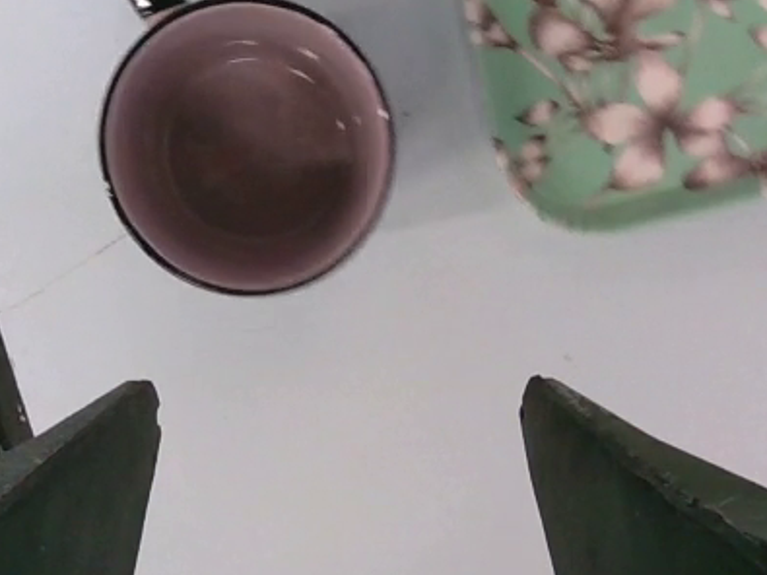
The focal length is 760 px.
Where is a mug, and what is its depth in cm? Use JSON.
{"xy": [247, 138], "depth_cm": 30.2}
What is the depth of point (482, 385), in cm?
33.8
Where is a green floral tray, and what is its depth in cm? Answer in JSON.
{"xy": [713, 20], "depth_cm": 31.1}
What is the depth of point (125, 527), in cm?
12.8
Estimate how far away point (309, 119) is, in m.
0.304
